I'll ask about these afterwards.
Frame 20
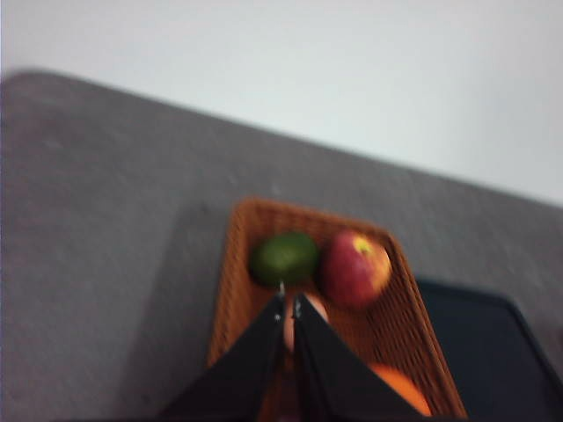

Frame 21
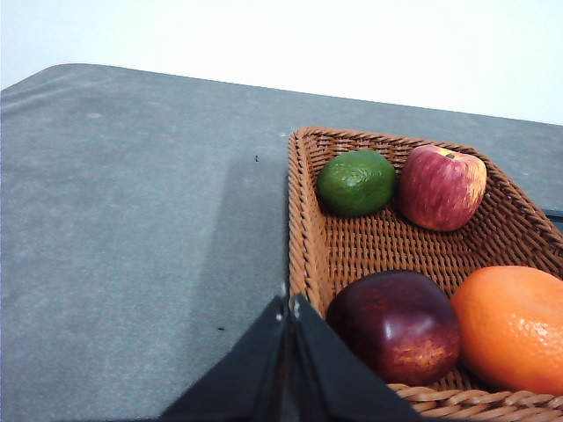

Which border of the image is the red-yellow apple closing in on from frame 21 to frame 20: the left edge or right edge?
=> left edge
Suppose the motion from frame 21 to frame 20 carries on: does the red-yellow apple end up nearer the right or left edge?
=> left
